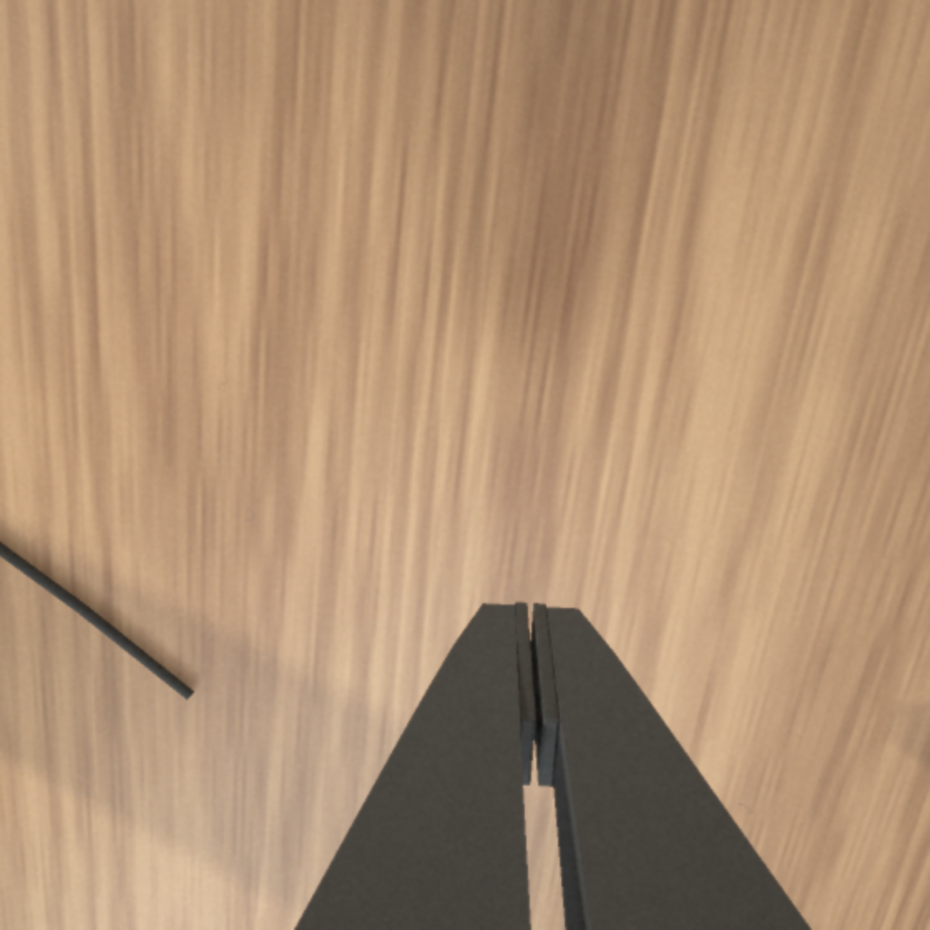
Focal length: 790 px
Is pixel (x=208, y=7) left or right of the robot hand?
Left, that's it.
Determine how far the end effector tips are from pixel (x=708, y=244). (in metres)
The gap is 0.10 metres.
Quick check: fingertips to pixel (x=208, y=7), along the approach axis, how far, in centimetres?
Approximately 6 centimetres.
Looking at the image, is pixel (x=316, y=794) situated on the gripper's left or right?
Left, judging by the image.
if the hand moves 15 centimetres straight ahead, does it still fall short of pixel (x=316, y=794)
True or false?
False
